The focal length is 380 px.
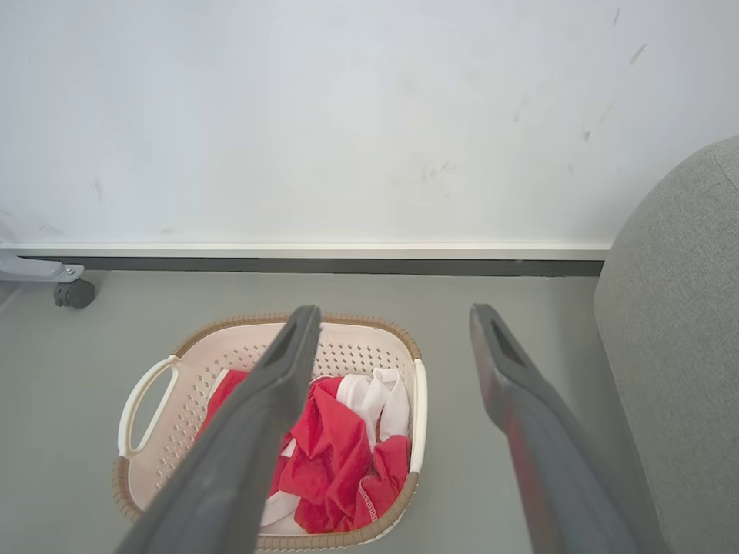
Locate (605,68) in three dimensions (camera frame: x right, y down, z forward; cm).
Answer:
(25.6, -22.8, 39.6)

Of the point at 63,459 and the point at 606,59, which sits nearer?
the point at 606,59

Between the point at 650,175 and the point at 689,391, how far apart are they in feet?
1.09

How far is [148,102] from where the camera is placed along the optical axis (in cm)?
53.7

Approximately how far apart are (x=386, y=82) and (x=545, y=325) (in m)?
0.39

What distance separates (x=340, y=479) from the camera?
36.8 centimetres

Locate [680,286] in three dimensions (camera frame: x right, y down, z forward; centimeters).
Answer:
(24.5, 0.6, 27.1)

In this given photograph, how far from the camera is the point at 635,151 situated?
0.45 m

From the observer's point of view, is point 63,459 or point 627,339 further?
point 63,459

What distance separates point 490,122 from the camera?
46.0 centimetres

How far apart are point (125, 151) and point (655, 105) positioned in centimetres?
71.1

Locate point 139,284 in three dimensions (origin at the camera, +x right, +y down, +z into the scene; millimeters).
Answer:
(-431, 15, 752)

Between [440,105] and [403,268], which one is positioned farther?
[403,268]

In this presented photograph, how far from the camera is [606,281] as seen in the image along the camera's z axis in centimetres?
40.5

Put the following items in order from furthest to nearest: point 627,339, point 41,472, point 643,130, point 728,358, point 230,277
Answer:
point 230,277, point 41,472, point 643,130, point 627,339, point 728,358

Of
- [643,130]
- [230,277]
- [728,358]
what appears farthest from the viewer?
[230,277]

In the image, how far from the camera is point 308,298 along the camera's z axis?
64.9cm

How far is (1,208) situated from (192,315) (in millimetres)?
420

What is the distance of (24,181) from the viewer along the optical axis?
0.68 meters

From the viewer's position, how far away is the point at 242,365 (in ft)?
1.64

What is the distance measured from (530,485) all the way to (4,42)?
0.75 m

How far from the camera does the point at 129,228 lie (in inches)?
27.99

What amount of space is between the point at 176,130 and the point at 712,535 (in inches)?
27.86
